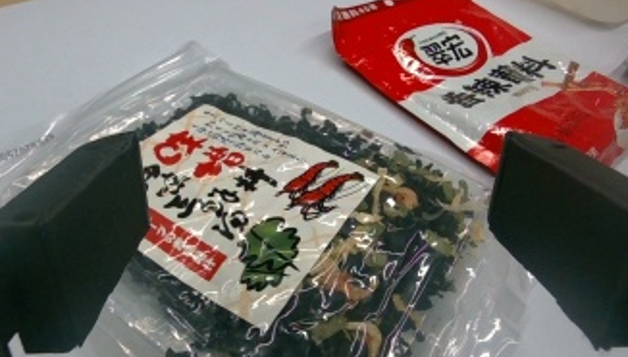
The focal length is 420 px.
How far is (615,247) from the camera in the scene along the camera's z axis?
0.07m

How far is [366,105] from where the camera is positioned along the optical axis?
0.947 ft

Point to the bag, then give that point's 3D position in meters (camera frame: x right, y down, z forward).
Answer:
(270,230), at (-0.020, 0.023, 0.186)

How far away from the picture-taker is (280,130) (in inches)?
9.59

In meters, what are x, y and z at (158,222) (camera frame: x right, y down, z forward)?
(-0.072, 0.021, 0.190)

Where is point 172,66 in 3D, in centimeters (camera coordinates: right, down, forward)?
(-10.5, -8.2, 30.1)

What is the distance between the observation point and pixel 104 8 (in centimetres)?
36.1

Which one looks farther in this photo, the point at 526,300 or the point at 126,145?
the point at 526,300

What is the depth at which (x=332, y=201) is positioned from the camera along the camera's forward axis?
199 millimetres

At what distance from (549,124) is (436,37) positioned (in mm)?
125

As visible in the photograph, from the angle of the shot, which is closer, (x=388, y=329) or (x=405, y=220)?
(x=388, y=329)

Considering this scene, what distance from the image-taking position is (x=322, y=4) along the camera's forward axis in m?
0.39

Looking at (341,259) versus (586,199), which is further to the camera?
(341,259)

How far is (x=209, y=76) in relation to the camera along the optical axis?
0.29 metres

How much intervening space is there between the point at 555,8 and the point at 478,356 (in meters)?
0.36

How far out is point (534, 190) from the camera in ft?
0.29

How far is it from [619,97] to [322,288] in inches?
9.70

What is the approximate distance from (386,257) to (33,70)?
28.5 cm
